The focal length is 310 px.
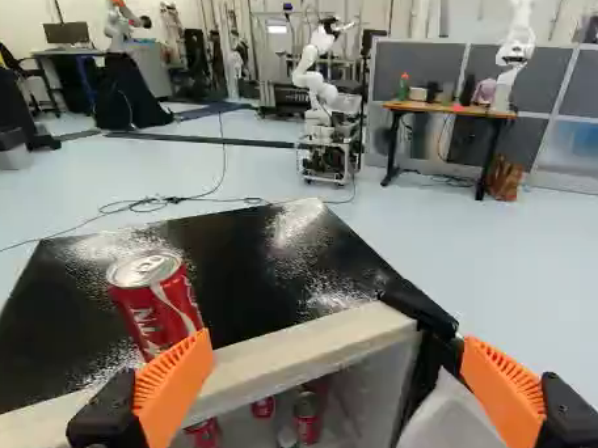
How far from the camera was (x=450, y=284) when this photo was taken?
5.472ft

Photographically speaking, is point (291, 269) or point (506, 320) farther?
point (506, 320)

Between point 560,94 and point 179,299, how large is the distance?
3.672 m

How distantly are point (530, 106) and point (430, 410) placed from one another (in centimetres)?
353.0

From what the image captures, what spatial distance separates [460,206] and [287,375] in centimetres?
277.1

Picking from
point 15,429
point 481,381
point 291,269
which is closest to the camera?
point 481,381

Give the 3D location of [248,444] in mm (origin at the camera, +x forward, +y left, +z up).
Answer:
(615, 108, -462)

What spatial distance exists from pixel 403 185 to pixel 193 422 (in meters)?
3.135

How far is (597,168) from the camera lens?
2.742 meters

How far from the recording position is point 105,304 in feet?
1.357

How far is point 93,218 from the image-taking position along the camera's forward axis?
8.225 feet

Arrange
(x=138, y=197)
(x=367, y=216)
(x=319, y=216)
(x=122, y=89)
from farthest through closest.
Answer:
(x=122, y=89) → (x=138, y=197) → (x=367, y=216) → (x=319, y=216)

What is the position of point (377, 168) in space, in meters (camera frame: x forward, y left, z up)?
(3.612, -0.894, 0.620)

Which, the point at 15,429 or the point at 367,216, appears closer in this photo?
the point at 15,429

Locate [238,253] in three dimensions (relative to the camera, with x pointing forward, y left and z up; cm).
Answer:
(49.5, 9.1, -4.7)

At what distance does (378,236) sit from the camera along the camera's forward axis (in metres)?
2.197

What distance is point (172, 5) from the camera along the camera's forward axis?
7.618 meters

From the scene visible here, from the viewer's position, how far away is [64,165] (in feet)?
12.030

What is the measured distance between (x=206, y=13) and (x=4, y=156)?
6151mm

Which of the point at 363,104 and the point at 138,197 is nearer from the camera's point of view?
the point at 138,197

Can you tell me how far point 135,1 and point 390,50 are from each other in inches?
239.54

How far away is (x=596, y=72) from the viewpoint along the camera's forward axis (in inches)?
100.69

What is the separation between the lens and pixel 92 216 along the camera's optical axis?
2.529 metres
